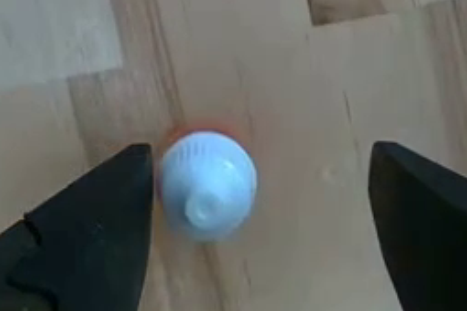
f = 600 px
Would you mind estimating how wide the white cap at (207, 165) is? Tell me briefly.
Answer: Just about 1.6 cm.
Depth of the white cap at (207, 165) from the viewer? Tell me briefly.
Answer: Somewhere near 10.0 cm.
